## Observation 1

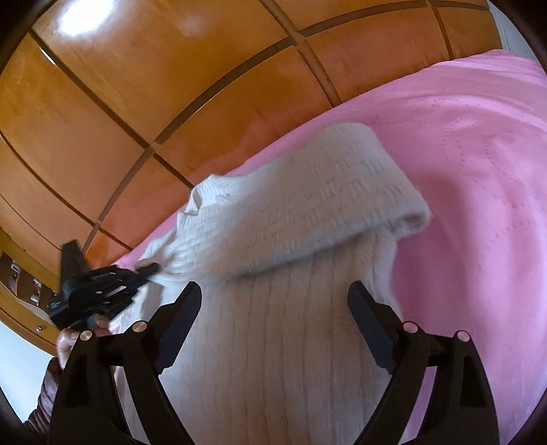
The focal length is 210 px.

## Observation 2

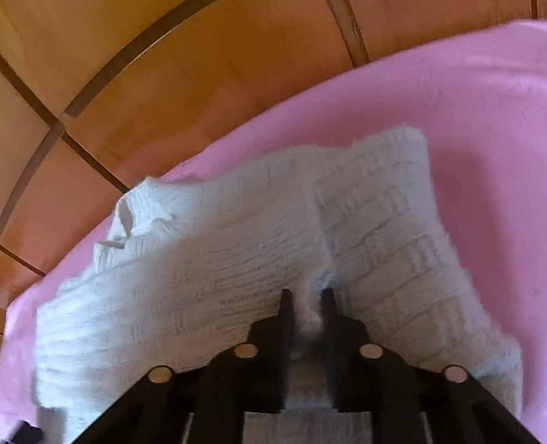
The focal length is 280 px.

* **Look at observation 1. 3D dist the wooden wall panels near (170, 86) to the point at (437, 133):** 17.5 inches.
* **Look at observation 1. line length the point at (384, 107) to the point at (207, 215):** 12.9 inches.
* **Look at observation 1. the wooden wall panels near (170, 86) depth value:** 11.8 inches.
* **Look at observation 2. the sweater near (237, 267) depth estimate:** 6.1 inches.
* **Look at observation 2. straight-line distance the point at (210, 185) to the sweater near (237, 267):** 3.7 inches.
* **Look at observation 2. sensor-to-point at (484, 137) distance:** 6.0 inches.
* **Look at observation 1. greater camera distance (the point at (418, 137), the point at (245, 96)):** The point at (245, 96).
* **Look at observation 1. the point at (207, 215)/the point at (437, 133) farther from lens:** The point at (207, 215).
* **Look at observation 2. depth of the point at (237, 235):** 6.7 inches.
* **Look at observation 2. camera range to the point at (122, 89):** 11.4 inches.
